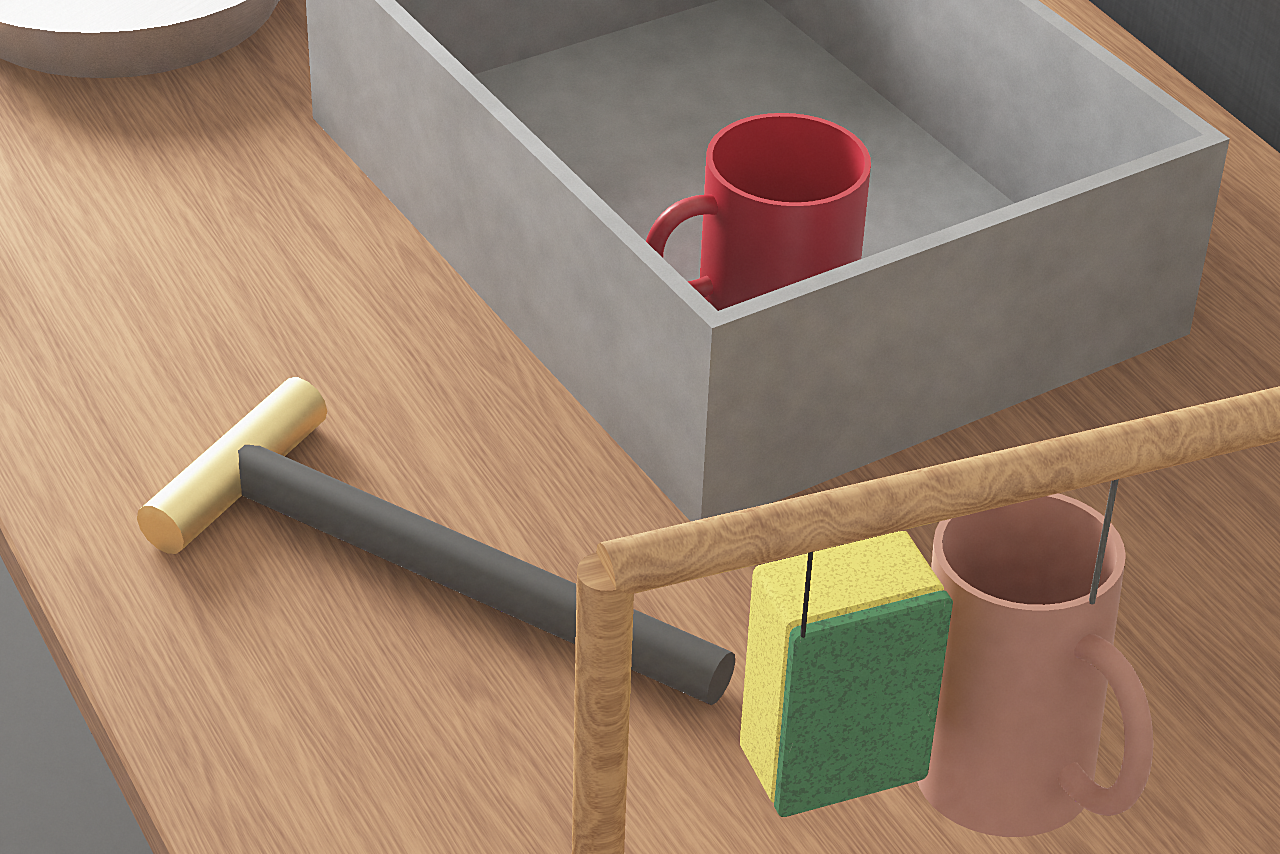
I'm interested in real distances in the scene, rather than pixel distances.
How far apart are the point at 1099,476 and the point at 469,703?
1.232ft

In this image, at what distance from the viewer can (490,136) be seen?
129.2cm

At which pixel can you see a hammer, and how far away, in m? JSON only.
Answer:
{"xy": [398, 537], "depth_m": 1.193}

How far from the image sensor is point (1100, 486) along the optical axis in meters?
1.267

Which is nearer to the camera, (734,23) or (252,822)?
(252,822)

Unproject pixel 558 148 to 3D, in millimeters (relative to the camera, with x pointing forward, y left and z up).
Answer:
(1469, 45, 154)

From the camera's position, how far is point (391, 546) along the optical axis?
1.194 metres

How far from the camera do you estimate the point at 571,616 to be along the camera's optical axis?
1.158 metres

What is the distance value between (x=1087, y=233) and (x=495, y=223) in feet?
0.955

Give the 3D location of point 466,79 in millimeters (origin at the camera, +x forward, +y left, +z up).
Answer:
(1305, 85, 171)

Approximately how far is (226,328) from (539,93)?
0.267 metres

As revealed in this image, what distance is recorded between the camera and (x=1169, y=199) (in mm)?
1285

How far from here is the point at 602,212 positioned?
4.007 feet

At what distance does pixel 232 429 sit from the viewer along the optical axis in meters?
1.243

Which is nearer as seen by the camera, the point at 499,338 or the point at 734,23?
the point at 499,338

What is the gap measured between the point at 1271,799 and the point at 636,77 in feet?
1.993

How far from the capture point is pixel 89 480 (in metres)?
1.249

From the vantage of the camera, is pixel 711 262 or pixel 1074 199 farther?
pixel 711 262
